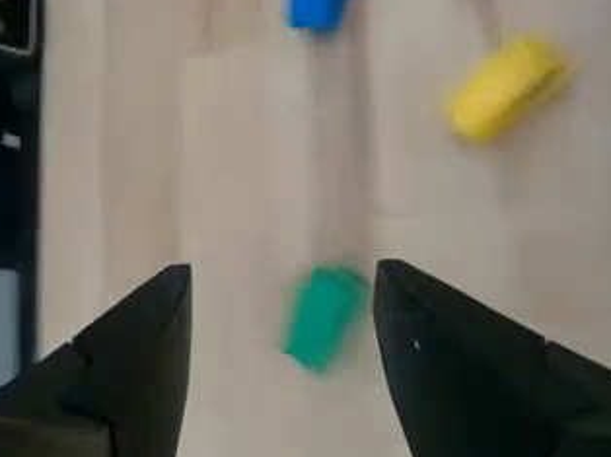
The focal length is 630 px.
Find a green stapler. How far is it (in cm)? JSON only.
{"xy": [325, 310], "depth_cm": 22.3}
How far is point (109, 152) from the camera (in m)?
0.312
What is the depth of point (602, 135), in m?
0.197
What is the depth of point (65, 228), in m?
0.324
